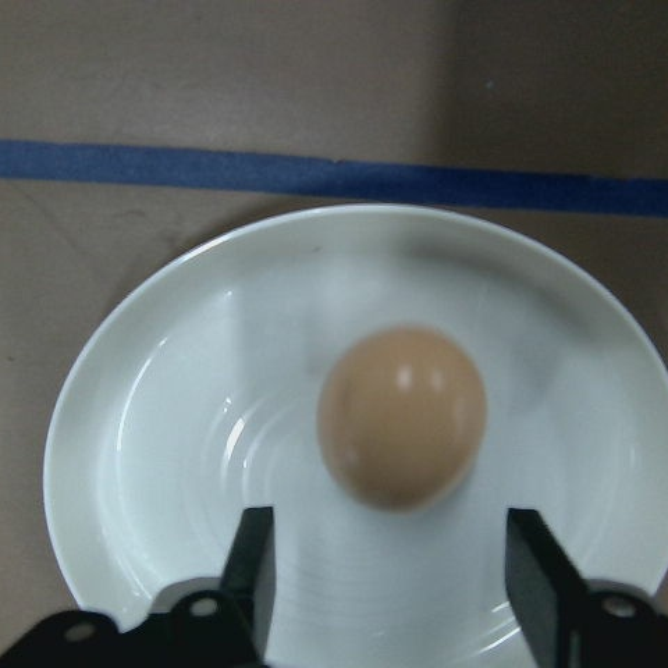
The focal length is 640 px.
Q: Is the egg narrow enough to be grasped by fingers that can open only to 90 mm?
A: Yep
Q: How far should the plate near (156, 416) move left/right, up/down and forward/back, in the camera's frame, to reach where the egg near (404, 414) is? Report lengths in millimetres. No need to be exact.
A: Right 73 mm; up 2 mm; back 8 mm
